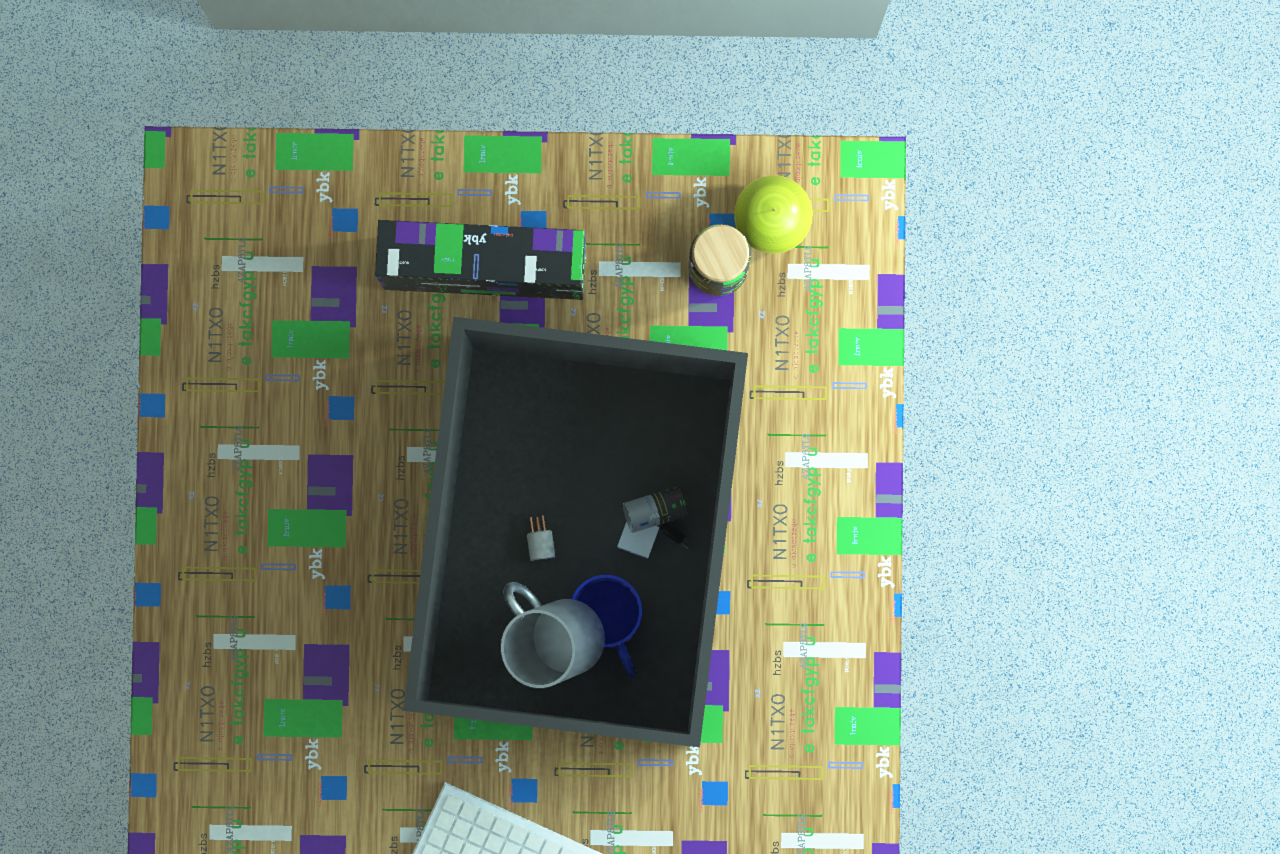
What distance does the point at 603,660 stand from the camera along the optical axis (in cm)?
402.9

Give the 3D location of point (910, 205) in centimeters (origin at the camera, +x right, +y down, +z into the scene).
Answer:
(34.1, -28.0, 479.4)

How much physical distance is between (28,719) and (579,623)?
1.144 metres

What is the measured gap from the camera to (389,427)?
4050mm

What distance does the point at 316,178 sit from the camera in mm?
4068

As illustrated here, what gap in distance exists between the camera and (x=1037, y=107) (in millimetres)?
4802

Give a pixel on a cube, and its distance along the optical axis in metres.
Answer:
(638, 541), 4.004 metres

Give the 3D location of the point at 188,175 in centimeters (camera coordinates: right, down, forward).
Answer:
(-48.4, -26.9, 406.8)

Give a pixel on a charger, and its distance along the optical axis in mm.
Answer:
(540, 542), 4001 mm

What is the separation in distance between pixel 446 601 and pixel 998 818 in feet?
3.309

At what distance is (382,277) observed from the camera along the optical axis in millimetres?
3933

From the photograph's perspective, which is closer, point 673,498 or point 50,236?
point 673,498

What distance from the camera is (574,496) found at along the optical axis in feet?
13.259

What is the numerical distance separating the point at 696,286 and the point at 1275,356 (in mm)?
1040

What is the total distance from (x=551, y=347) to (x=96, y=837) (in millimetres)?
1169

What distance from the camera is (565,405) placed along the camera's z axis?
13.281ft

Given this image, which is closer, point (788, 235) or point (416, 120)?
point (788, 235)

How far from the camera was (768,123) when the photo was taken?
4.801m
